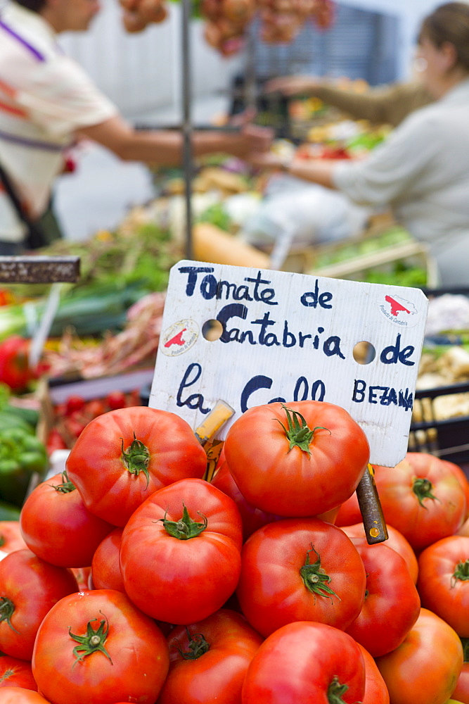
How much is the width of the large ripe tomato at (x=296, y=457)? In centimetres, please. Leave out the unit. 9.2
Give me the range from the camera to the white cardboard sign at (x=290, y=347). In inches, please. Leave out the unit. 29.4
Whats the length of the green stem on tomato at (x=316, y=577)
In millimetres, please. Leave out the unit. 34
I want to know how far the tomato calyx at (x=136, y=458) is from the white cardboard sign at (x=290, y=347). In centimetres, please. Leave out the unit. 15.6
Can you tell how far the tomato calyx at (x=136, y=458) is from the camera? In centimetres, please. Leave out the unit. 66.1
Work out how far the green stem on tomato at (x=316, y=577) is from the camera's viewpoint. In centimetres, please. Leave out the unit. 62.5
